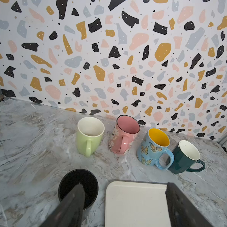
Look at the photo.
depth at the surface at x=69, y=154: 0.427 metres
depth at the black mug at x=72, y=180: 0.308 metres
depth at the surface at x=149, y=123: 0.679 metres
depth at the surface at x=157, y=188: 0.407 metres
